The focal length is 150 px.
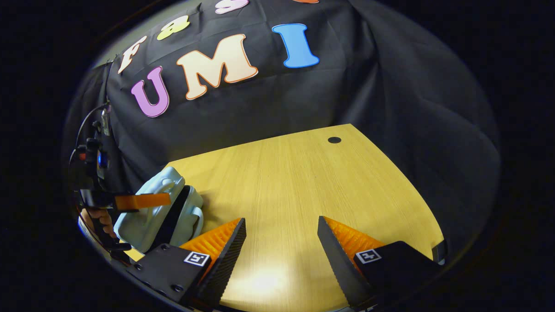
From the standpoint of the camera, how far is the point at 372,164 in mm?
427

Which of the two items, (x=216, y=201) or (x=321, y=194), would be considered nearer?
(x=321, y=194)

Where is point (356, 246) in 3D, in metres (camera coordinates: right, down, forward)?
(0.058, 0.075, 0.077)

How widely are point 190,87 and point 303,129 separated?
0.626 meters

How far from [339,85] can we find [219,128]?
0.645 meters

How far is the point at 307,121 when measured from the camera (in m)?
0.705

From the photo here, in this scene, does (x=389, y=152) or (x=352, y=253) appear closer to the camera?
(x=352, y=253)

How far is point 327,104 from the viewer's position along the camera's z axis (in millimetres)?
653

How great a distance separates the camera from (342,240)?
8.9 centimetres

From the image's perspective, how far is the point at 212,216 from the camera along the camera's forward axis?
0.373 metres

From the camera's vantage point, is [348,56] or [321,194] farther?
[348,56]

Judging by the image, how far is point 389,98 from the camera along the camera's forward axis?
564 mm

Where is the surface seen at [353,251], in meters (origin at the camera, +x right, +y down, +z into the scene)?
(0.053, 0.076, 0.072)

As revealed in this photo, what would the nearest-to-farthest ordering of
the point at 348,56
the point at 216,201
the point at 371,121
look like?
1. the point at 216,201
2. the point at 348,56
3. the point at 371,121

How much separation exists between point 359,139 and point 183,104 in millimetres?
872

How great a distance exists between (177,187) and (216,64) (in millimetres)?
605

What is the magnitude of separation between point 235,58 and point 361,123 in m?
0.745

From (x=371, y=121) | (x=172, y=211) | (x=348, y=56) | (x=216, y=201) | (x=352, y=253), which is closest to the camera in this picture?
(x=352, y=253)

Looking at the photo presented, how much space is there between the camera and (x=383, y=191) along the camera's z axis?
322 millimetres

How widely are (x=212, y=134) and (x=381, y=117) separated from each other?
3.155ft

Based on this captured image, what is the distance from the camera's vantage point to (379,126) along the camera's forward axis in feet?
2.368

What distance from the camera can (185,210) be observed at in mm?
321

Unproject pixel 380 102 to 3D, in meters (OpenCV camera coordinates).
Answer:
(0.568, -0.347, 0.626)
